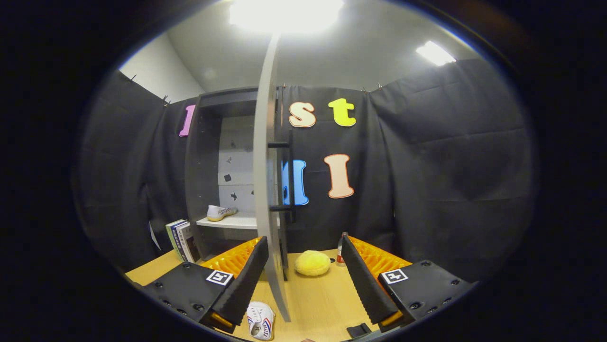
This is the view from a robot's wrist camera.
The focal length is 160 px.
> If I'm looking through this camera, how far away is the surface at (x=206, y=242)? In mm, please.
509 millimeters
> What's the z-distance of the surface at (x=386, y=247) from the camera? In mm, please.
866 millimeters
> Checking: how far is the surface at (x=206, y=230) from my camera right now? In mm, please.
533 millimeters
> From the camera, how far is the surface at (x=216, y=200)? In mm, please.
628 millimeters
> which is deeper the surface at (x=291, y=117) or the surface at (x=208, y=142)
the surface at (x=291, y=117)
